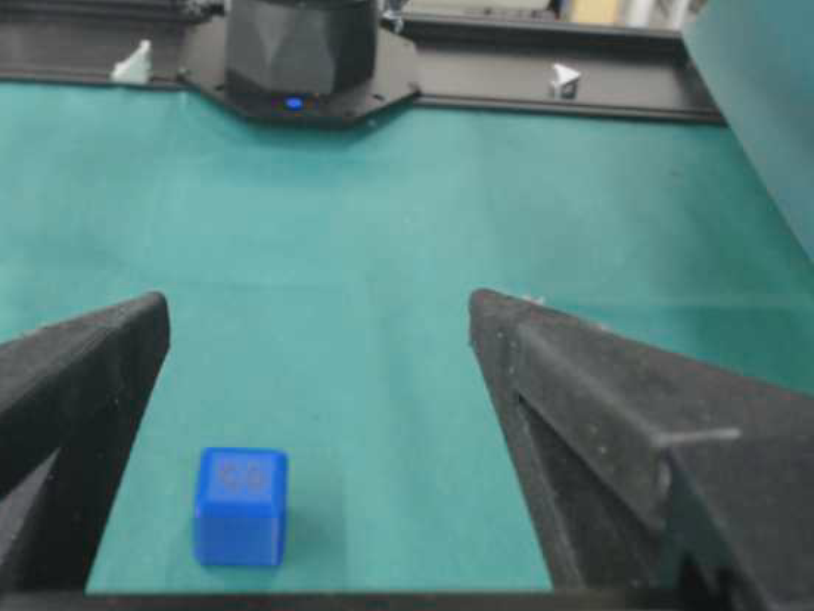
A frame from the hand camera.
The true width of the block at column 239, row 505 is 3.9 centimeters.
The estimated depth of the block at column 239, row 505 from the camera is 40.8 centimeters.
